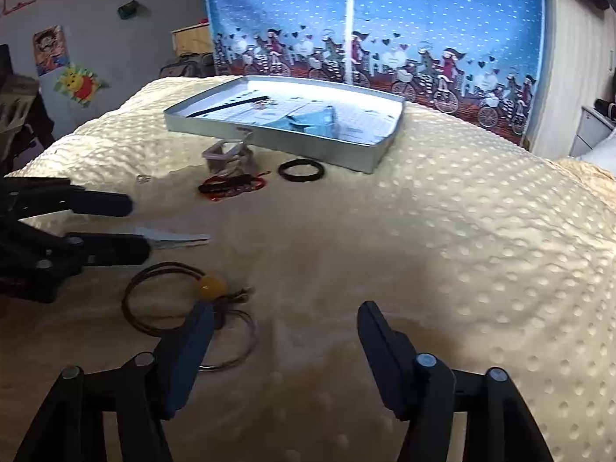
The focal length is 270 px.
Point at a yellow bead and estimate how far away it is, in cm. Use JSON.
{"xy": [211, 286], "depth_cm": 15.3}
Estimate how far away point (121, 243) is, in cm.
13.5
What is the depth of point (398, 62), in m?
0.783
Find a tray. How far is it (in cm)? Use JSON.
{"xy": [367, 108], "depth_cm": 42.7}
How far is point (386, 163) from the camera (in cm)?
30.0
